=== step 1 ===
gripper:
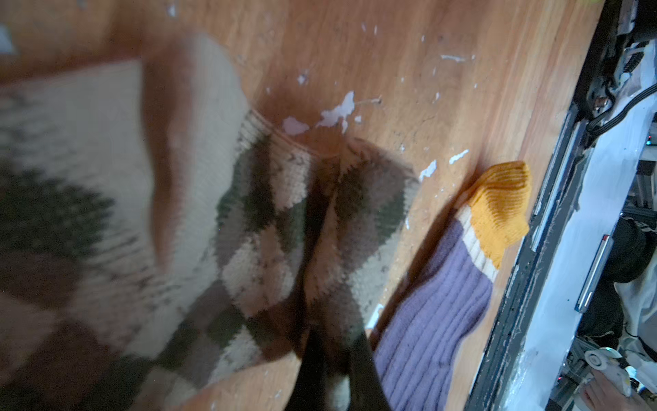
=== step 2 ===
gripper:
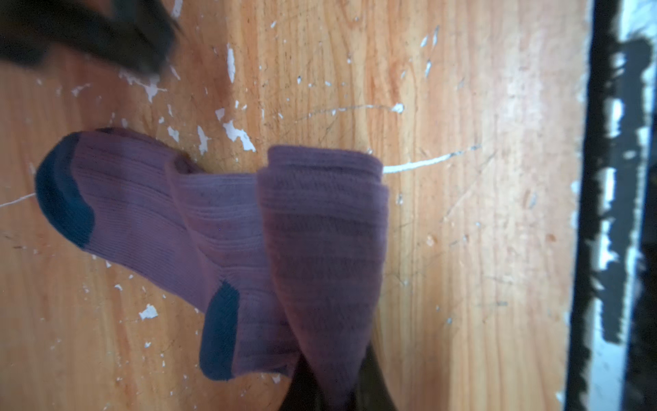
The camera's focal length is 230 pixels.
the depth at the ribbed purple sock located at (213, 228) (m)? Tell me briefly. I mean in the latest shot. I'd estimate 0.105 metres.
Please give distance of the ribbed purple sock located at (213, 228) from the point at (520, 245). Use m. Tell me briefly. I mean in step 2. roughly 0.124 metres
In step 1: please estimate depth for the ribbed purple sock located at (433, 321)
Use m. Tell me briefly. 0.146 metres.
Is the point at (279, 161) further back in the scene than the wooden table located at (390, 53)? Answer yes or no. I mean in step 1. no
